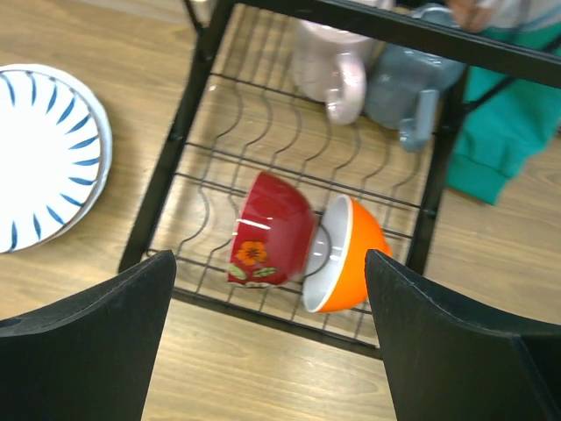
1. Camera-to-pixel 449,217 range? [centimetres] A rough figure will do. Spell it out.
Forty-one centimetres.
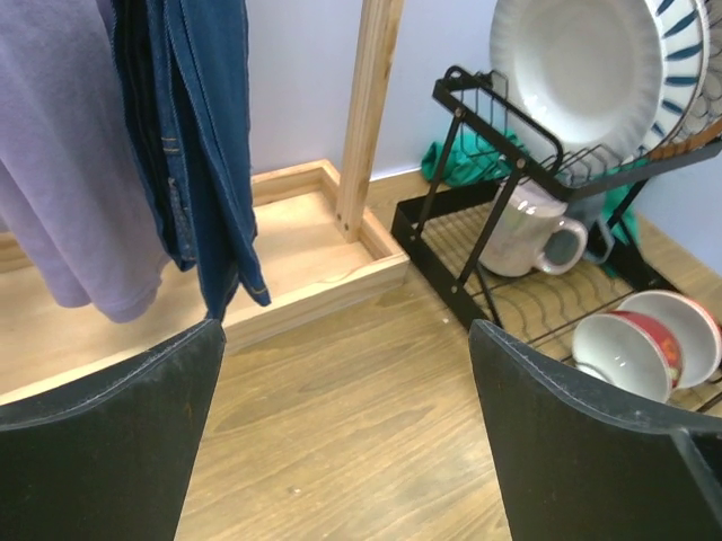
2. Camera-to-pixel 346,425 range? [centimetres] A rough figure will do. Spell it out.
Forty-seven centimetres.
